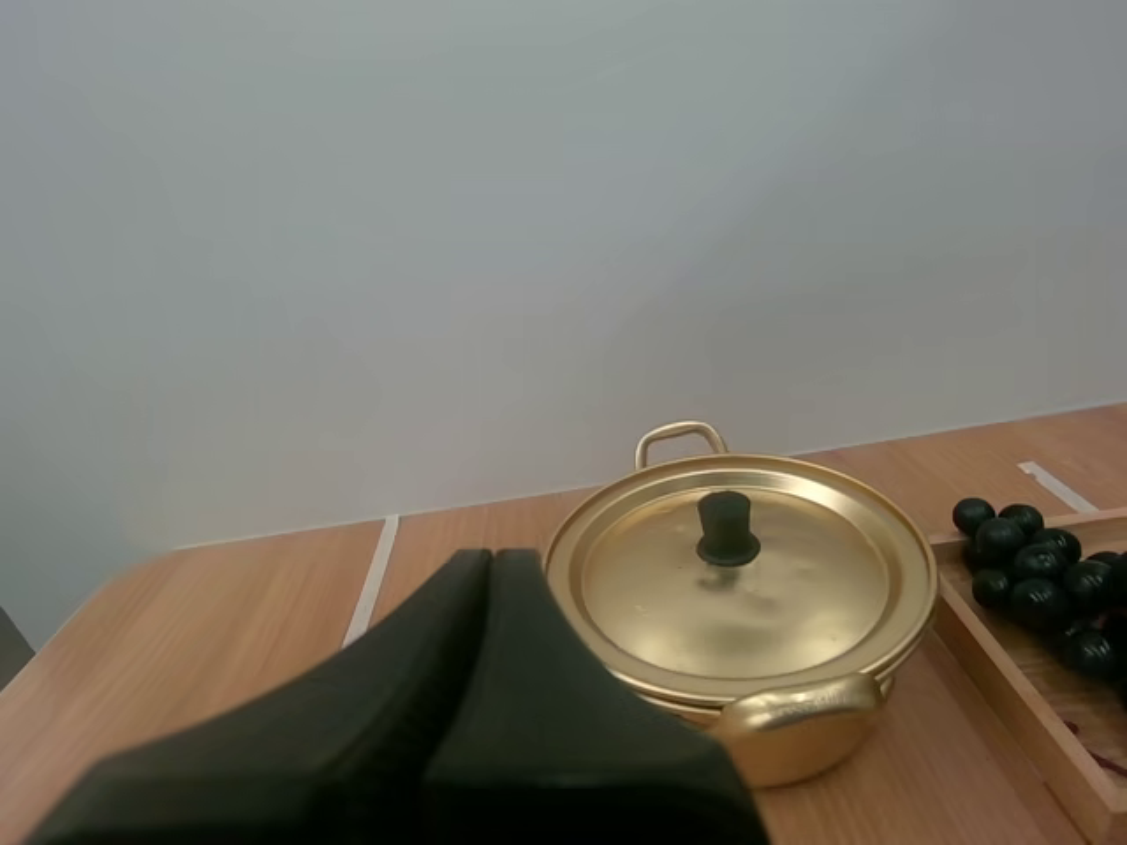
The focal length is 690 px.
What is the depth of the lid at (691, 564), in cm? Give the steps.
True span ≈ 16.8 cm
Opposite edges: (567, 519), (914, 645)
Span in pixels = sqrt((914 - 567)^2 + (645 - 519)^2) = 369 px
Distance = focal length * true span / span in pixels = 690 * 16.8 / 369 = 31.4 cm
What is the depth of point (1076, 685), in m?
0.29
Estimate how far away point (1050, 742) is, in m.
0.26
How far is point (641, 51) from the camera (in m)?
0.40
